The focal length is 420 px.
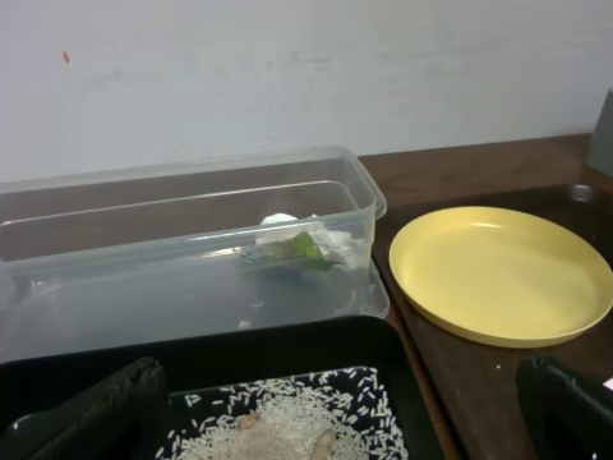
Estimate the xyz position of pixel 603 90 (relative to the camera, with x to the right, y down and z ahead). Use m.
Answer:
(0.457, -0.216, 0.598)

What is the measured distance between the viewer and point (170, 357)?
0.27 meters

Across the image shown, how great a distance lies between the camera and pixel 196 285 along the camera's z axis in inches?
11.24

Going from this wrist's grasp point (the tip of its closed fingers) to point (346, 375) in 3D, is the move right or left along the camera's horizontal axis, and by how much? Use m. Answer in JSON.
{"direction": "right", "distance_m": 0.021}

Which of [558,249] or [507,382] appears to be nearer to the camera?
[507,382]

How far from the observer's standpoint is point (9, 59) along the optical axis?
50.7 cm

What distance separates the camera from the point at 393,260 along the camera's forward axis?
1.196ft

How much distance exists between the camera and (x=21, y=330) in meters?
0.28

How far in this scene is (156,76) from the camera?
0.53 meters

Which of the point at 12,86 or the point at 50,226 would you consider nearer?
the point at 50,226

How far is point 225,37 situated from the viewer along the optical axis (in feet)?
1.69

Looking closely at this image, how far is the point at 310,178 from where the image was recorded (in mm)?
382

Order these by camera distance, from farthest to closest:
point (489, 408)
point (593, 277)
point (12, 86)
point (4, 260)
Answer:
1. point (12, 86)
2. point (4, 260)
3. point (593, 277)
4. point (489, 408)

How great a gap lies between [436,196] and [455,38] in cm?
22.4

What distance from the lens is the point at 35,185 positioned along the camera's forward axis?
0.36 meters

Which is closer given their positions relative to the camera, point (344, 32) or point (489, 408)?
point (489, 408)

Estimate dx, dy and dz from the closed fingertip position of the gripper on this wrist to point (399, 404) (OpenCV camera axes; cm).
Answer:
(5.1, 7.5, 16.0)

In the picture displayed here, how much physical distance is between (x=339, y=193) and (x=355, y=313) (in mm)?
109

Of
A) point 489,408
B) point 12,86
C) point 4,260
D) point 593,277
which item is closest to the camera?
point 489,408

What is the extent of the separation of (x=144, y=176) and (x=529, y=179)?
451 millimetres

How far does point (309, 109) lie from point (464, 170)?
22.6cm

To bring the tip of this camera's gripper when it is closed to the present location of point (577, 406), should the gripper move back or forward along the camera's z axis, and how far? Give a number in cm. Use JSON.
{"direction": "back", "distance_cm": 2.9}

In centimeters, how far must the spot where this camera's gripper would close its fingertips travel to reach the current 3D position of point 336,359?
19.9

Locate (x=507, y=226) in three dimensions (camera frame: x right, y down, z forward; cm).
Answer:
(20.4, -0.3, 40.4)

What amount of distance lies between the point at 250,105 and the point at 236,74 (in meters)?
0.04

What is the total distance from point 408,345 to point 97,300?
21.4cm

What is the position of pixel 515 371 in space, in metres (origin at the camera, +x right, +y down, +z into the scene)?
(0.143, 0.097, 0.272)
